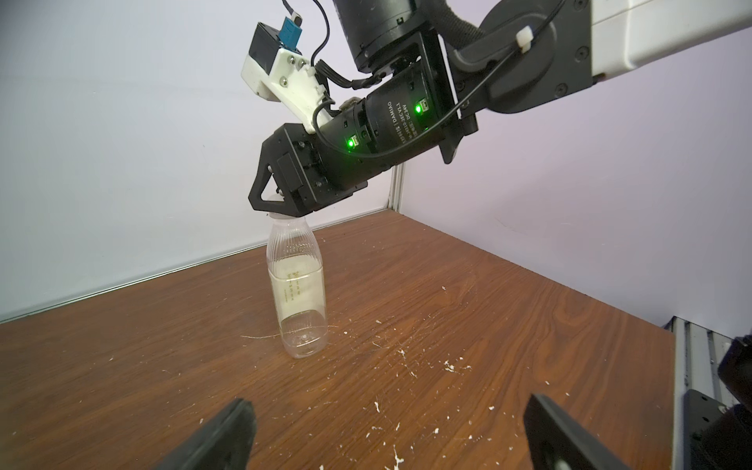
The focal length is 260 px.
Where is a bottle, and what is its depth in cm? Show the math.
Pixel: (293, 255)
Edges: (271, 286), (323, 281)
Apparent span = √((323 − 271)² + (286 − 281)²) = 52 px
Actual span ≈ 5.9 cm
Depth = focal length × actual span / apparent span = 260 × 5.9 / 52 = 29.5 cm
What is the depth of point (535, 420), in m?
0.081
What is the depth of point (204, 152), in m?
0.488
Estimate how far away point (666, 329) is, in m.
0.510
